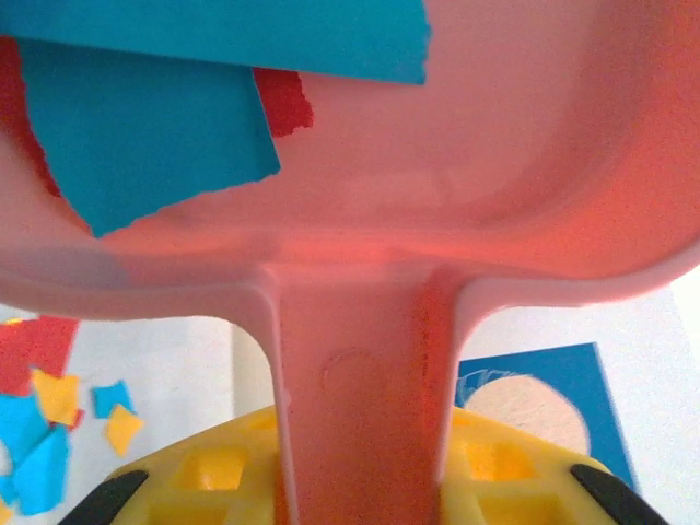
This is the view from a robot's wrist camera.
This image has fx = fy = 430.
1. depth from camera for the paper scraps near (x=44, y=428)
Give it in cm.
40.4 cm.
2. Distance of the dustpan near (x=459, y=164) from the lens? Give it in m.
0.088 m.
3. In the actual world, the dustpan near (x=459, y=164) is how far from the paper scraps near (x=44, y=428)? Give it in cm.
48.0 cm.
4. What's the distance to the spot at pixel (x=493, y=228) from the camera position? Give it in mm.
87 mm.
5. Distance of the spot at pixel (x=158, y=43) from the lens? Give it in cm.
7.6 cm.
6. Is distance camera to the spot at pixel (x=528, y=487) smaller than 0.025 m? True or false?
False.
